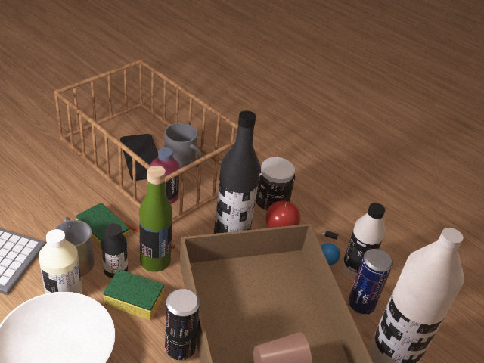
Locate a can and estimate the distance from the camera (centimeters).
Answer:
(181, 324), 91.9 centimeters

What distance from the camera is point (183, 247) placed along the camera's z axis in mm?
1084

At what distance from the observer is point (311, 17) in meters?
2.049

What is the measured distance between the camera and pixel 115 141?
3.934ft

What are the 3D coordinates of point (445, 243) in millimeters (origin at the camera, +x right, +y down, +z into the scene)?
(292, 88, 837)

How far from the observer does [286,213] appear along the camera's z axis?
3.927ft

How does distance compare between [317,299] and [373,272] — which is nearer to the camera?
[373,272]

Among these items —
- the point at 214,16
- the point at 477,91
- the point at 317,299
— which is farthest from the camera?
the point at 214,16

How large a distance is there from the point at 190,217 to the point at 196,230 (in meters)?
0.039

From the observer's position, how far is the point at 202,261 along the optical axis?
3.794ft

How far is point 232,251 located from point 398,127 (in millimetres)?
684

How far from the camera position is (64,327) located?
100.8 cm

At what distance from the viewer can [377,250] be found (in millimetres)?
1049

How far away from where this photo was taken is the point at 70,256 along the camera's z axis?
3.249 feet

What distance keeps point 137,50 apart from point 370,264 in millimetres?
1058

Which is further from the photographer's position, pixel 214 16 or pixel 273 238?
pixel 214 16

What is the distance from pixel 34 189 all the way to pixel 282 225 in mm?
542

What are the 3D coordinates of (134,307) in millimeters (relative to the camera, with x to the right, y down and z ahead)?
(-191, 223, 1034)
